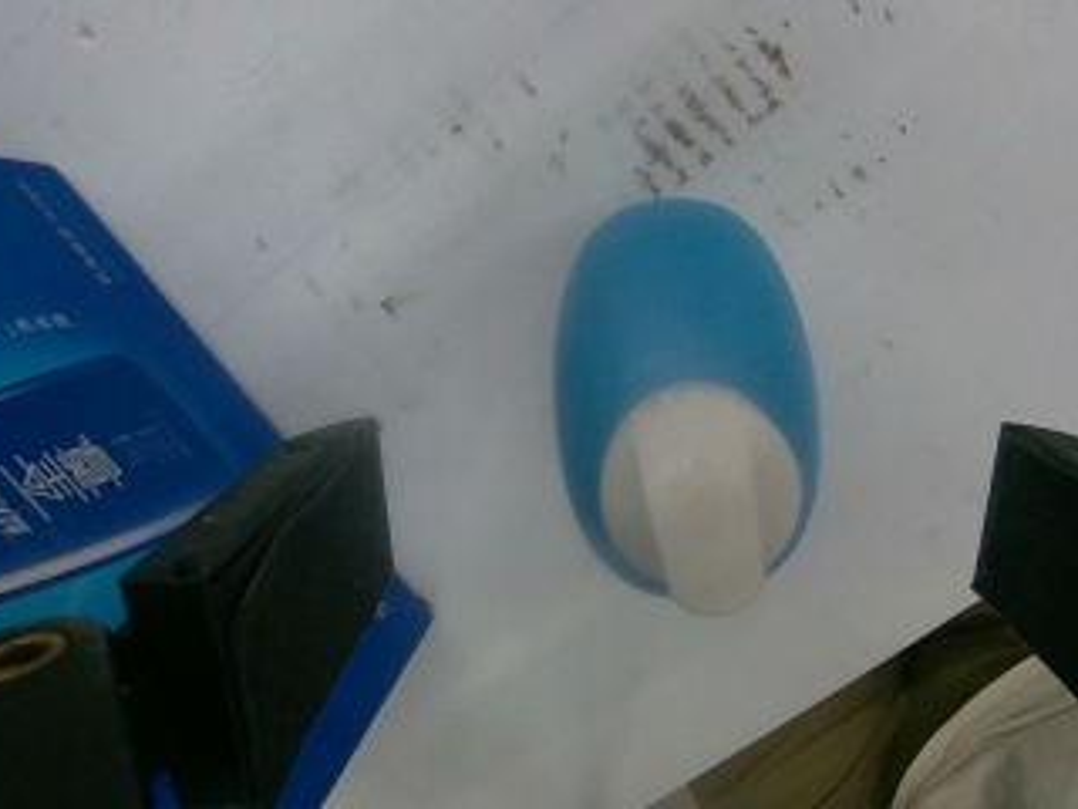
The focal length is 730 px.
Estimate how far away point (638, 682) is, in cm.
33.7
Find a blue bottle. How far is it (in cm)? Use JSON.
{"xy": [685, 399], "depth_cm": 12.0}
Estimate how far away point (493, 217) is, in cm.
29.4
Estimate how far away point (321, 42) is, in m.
0.281
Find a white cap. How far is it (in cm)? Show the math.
Location: (702, 480)
Endpoints: (624, 425), (778, 557)
Size in pixels = √((778 − 624)² + (557 − 425)²) = 203 px
True size ≈ 3.3 cm
Distance = focal length × true size / size in pixels = 730 × 3.3 / 203 = 11.9 cm
